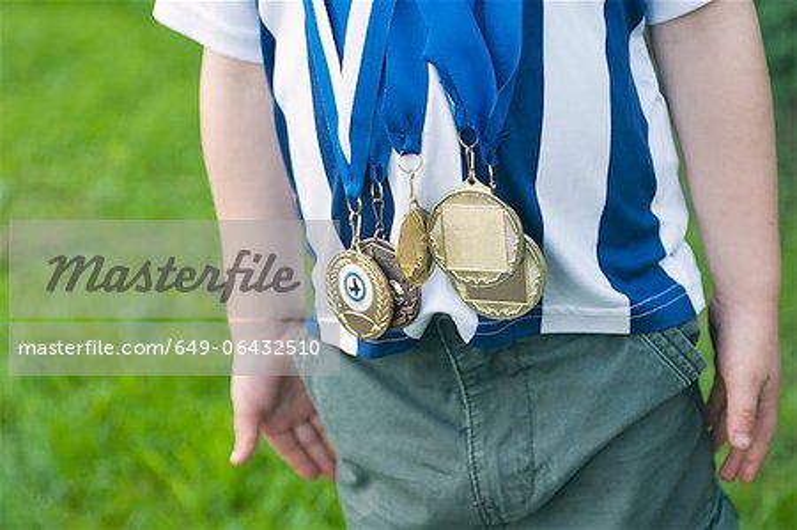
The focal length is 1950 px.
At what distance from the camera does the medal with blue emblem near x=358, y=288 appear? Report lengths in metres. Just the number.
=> 1.05
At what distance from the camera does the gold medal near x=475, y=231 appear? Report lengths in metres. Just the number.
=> 1.02
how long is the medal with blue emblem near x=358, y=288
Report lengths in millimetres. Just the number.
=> 73
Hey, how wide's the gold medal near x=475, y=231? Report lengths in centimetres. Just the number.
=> 5
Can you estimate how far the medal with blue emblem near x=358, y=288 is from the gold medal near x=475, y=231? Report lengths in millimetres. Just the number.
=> 76
